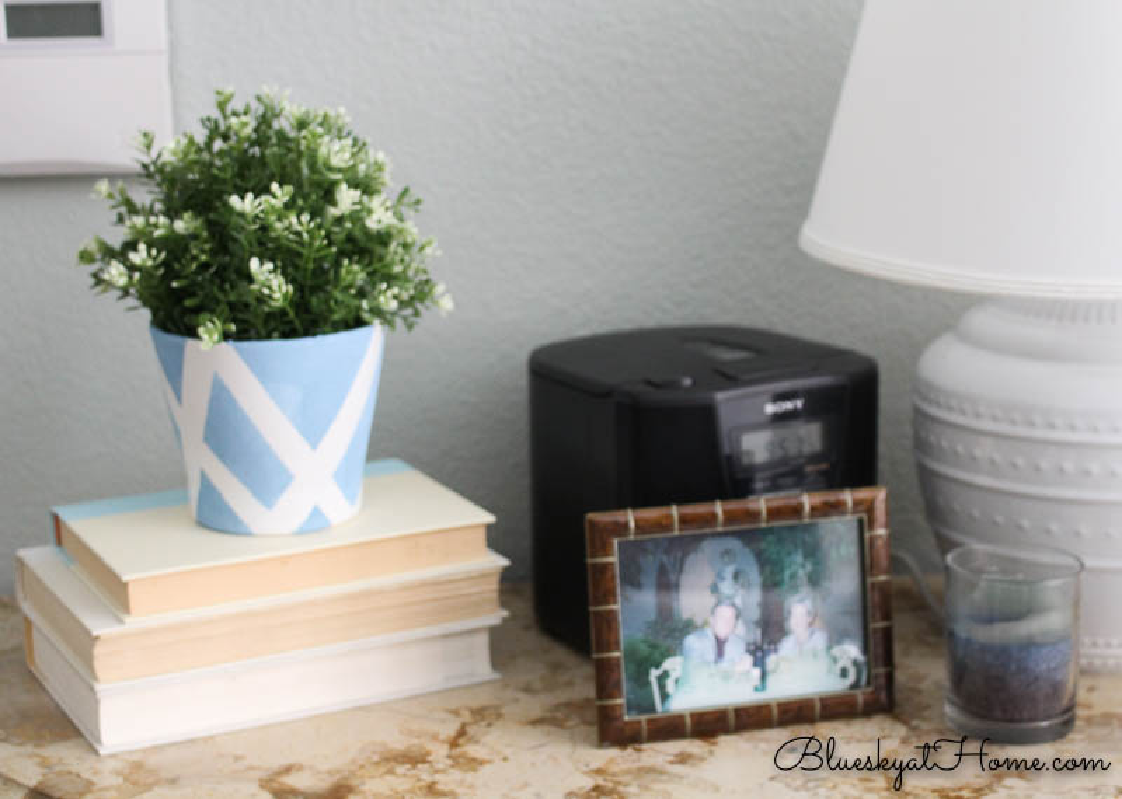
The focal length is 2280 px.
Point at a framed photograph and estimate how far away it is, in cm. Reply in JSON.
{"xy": [739, 614], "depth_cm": 120.2}
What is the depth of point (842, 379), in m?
1.272
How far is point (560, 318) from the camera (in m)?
1.416
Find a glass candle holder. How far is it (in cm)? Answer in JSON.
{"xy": [1011, 642], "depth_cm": 118.3}
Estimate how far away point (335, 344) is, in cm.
118.8
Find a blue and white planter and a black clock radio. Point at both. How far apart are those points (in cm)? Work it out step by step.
Blue and white planter: at (274, 426), depth ≈ 118.9 cm
Black clock radio: at (682, 433), depth ≈ 123.0 cm
Difference in the image plane ≈ 21.5 cm
Depth difference = 123.0 - 118.9 = 4.1 cm
Total distance = √(difference in the image plane² + depth difference²) = √(21.5² + 4.1²) = 21.9 cm
